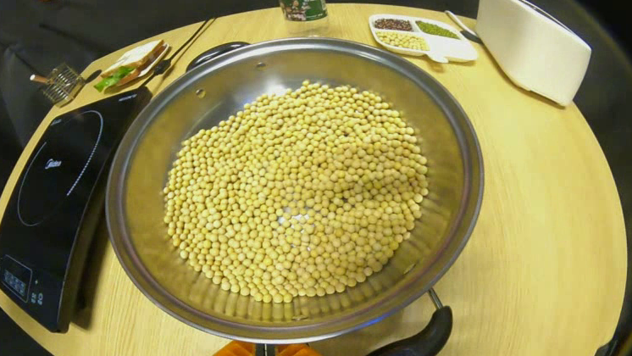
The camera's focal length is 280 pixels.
depth from camera for the wide steel pot at (159, 147)
I need it in centimeters. No need to be exact. Format: JSON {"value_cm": 22}
depth from camera for the sandwich at (131, 63)
I need it in centimeters. No need to be exact. Format: JSON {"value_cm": 39}
depth from camera for the black induction cooktop at (61, 198)
I need it in centimeters. No need to be exact. Format: JSON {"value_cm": 21}
depth from camera for pixel (250, 102)
I need it in centimeters. No need to be exact. Format: JSON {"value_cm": 25}
depth from camera for pixel (349, 15)
I need it in centimeters. No need to be exact. Format: JSON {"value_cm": 45}
